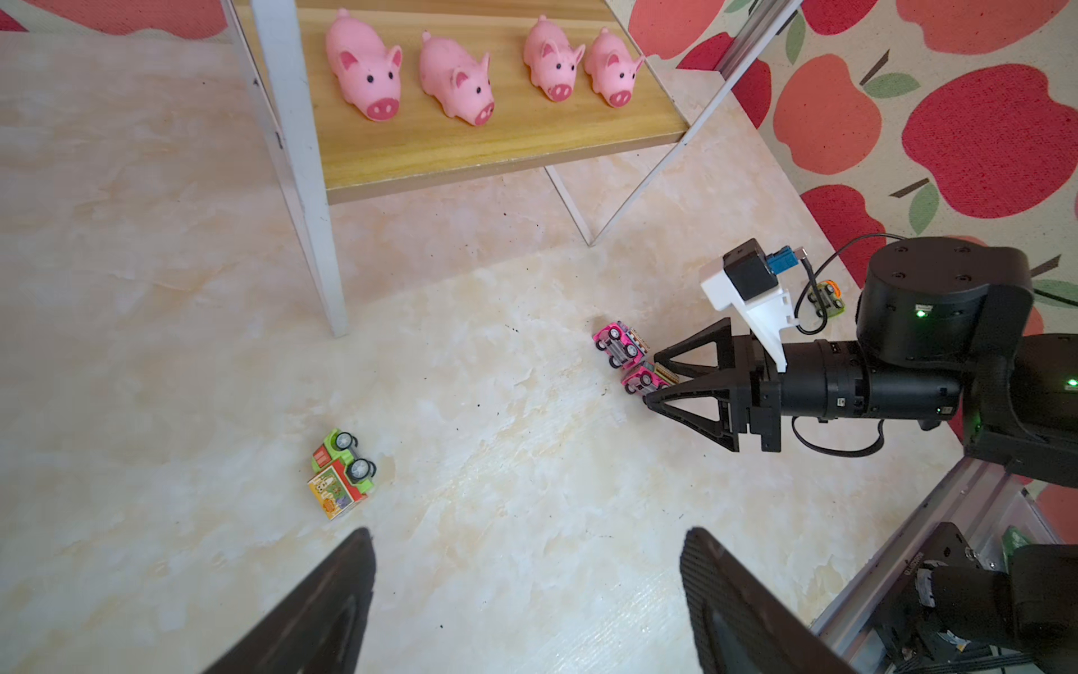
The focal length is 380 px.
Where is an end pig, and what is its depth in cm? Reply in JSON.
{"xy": [365, 66], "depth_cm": 18.9}
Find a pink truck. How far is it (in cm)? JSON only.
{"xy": [615, 340], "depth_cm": 37.9}
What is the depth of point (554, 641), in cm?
28.5
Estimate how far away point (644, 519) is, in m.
0.343
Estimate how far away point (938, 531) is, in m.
0.452
